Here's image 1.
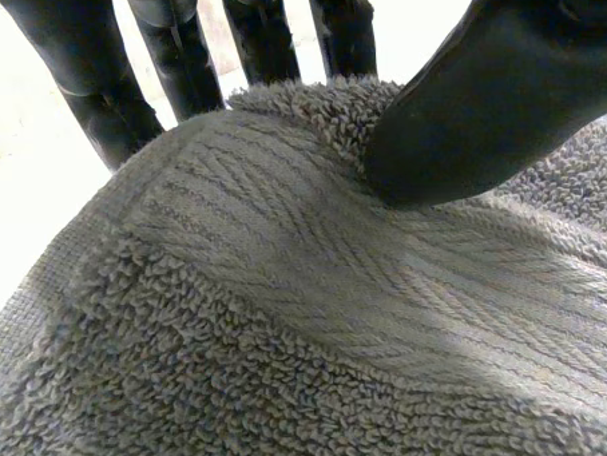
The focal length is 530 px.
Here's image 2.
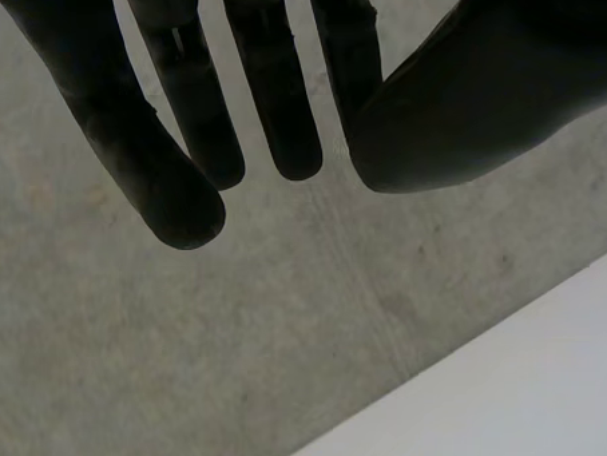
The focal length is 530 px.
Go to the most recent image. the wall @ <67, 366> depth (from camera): 63.6 cm.
